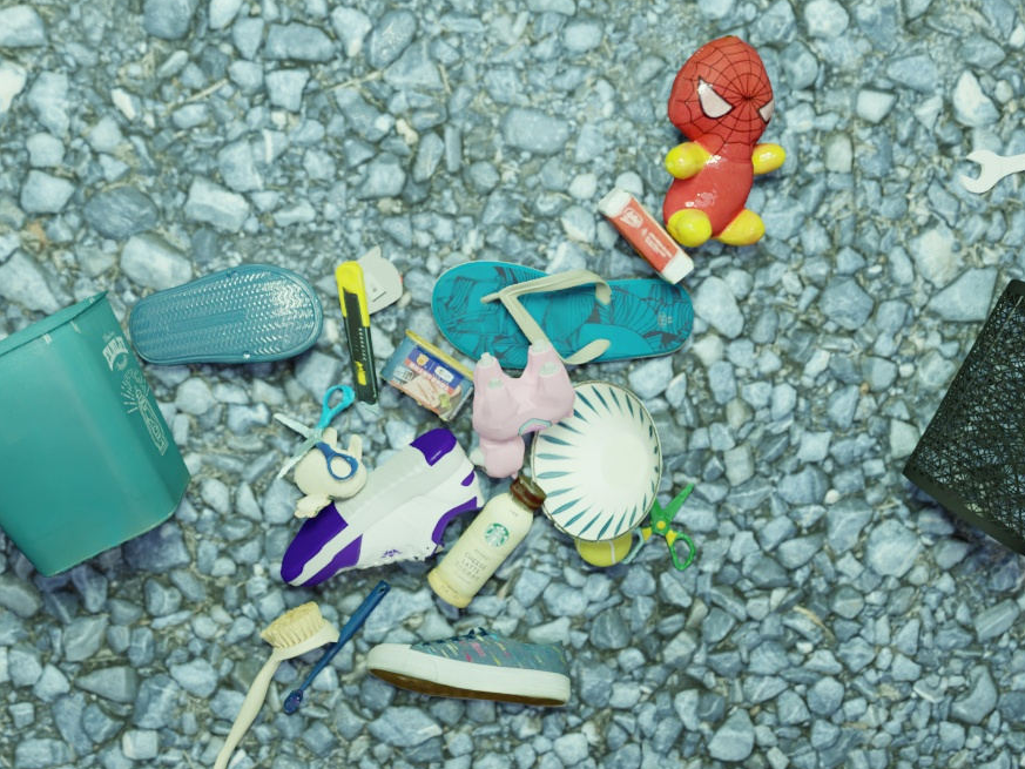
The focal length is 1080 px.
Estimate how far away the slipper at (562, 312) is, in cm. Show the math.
Edge pixels: (432, 307), (690, 335)
Actual size across the view ≈ 28.5 cm
Size in the image = √((690 - 432)² + (335 - 307)²) = 260 px
Depth = focal length · actual size / size in the image = 1080 · 28.5 / 260 = 118.4 cm
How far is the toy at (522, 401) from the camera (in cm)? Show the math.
Edge pixels: (492, 355), (492, 477)
Actual size across the view ≈ 13.2 cm
Size in the image = 477 - 355 = 122 px
Depth = focal length · actual size / size in the image = 1080 · 13.2 / 122 = 116.9 cm
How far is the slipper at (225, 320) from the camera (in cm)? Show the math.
Edge pixels: (128, 319), (322, 309)
Actual size across the view ≈ 20.5 cm
Size in the image = √((322 - 128)² + (319 - 309)²) = 194 px
Depth = focal length · actual size / size in the image = 1080 · 20.5 / 194 = 114.1 cm
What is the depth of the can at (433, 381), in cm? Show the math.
Edge pixels: (394, 351), (467, 400)
Actual size across the view ≈ 9.6 cm
Size in the image = √((467 - 394)² + (400 - 351)²) = 88 px
Depth = focal length · actual size / size in the image = 1080 · 9.6 / 88 = 117.8 cm
